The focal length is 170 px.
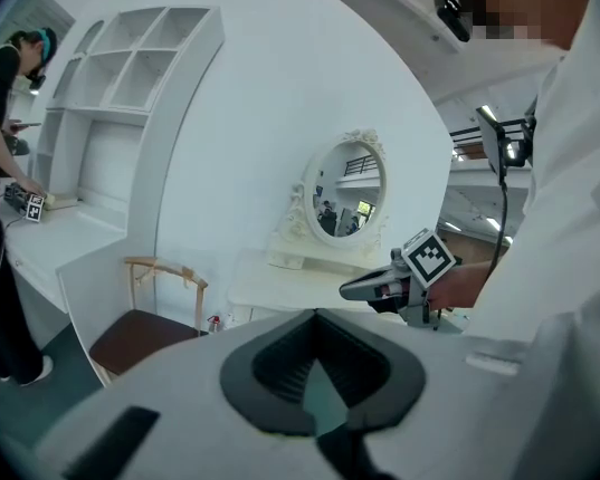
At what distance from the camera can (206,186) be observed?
2.761 feet

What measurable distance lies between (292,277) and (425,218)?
4.118ft

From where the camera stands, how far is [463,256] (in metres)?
4.548

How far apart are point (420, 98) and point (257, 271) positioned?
1.831 metres

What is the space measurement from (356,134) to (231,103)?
0.763 m

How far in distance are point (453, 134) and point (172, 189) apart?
6.107 meters

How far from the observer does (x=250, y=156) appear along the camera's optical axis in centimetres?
84.8

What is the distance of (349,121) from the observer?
2.940 ft

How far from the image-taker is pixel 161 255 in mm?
871

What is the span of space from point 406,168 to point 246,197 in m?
1.157

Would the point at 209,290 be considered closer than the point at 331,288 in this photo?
No

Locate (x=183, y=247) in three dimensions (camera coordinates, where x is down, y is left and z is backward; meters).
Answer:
(0.049, 0.686, -0.894)

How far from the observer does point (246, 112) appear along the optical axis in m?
0.771

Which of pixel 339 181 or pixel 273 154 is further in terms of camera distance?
pixel 339 181

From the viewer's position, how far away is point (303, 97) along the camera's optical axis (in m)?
0.804

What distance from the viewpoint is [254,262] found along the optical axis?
0.836 metres

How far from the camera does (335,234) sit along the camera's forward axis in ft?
3.584

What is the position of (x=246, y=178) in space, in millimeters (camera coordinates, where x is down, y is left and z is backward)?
(-341, 299, -876)

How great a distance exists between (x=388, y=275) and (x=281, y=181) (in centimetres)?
80.4

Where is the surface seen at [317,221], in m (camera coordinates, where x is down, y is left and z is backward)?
(-0.110, -0.107, -0.993)
